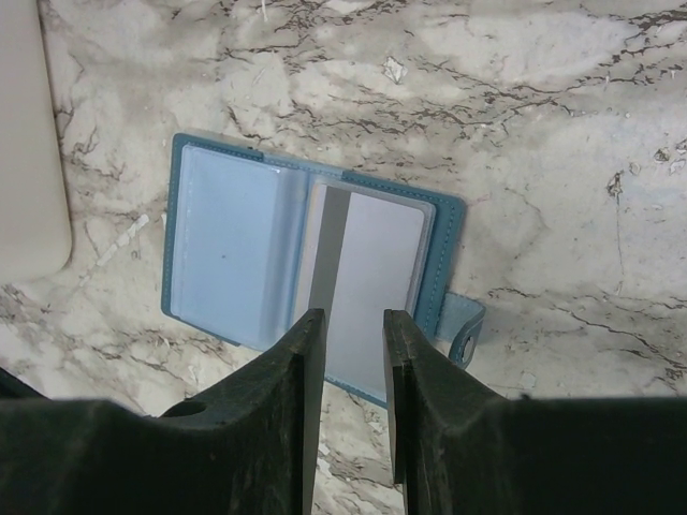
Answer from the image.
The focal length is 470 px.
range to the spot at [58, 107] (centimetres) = 30.9
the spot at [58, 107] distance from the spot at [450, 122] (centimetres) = 25.9
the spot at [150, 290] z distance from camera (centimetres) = 29.5
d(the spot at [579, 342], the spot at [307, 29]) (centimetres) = 17.8
